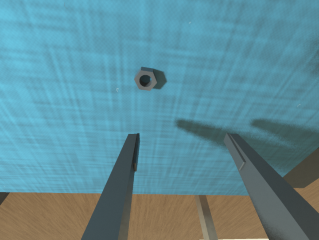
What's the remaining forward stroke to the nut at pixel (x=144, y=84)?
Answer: 32 millimeters
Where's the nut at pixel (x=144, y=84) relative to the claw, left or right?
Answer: left
